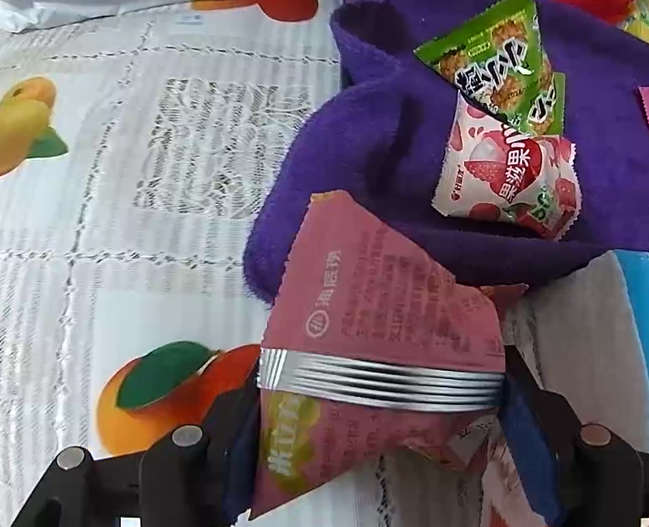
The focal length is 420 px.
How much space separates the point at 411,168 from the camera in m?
0.182

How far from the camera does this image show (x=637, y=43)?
23.3 centimetres

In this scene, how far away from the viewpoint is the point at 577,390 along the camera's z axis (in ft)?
0.433

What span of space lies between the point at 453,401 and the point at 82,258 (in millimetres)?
147

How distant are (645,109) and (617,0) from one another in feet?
0.290

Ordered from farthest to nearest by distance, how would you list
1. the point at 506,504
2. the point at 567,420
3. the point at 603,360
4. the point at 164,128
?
the point at 164,128 > the point at 603,360 > the point at 506,504 > the point at 567,420

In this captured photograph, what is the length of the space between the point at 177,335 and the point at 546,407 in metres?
0.123

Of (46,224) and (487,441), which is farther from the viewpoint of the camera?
(46,224)

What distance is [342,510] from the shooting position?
0.423 feet

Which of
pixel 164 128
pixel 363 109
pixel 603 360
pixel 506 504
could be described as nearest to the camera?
pixel 506 504

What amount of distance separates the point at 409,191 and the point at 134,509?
153 millimetres

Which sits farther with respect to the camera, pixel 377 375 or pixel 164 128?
pixel 164 128

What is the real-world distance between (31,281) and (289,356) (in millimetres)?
131

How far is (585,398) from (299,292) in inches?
4.48

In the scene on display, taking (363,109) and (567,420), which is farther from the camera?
(363,109)

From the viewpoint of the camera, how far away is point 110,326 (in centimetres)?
14.4

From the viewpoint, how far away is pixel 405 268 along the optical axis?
9.1cm

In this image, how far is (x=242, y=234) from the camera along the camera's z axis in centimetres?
16.5

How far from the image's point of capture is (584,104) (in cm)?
22.6

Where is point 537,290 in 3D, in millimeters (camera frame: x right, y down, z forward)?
(91, 12, 163)

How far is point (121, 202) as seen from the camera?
163mm

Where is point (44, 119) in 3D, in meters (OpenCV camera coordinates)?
(-0.150, -0.071, 0.174)

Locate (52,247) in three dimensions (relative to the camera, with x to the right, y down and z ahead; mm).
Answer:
(-117, -6, 152)
